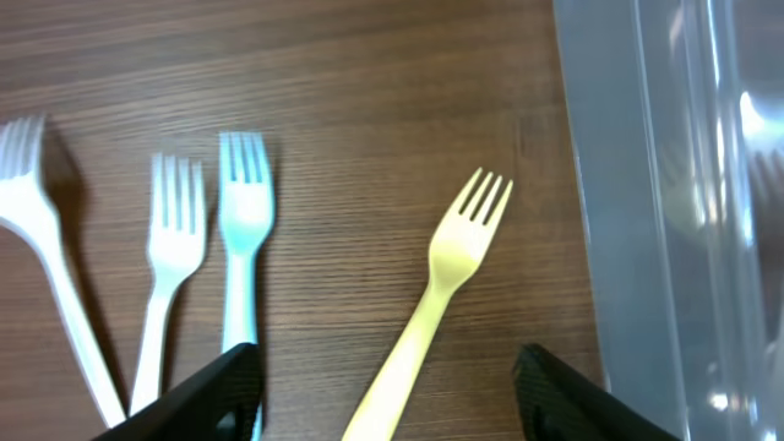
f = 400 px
[request] Please say if the white fork at (28, 212) is on the left or right of the tool.
[reply] Left, I think.
[request] How far ahead of the fingertips, along the approach axis, is the white fork at (28, 212)?
[reply] 94 mm more.
